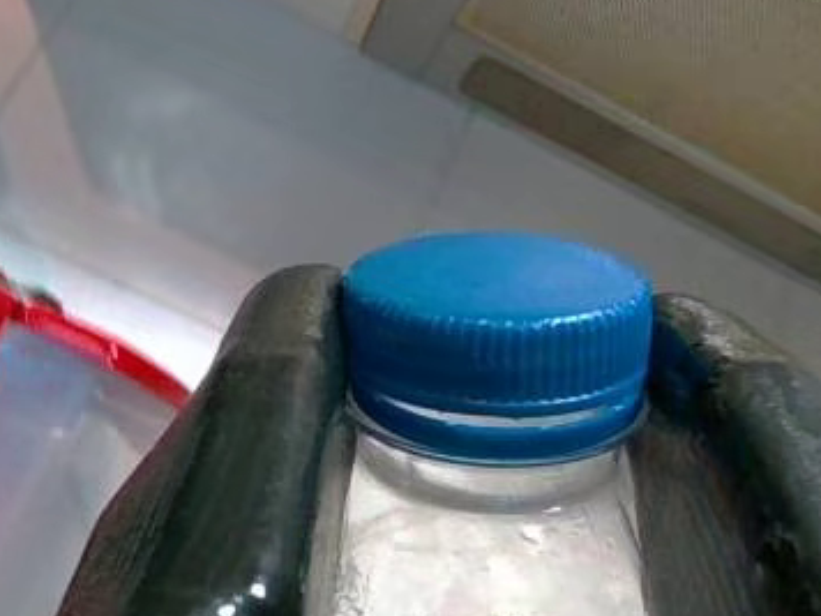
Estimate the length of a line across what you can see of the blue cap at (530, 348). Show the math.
Actual size ≈ 2.6 cm
Endpoints: (349, 348), (646, 348)
Size in pixels = 646 - 349 = 297 px
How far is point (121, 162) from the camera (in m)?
0.62
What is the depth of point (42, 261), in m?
0.60
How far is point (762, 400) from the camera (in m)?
0.07
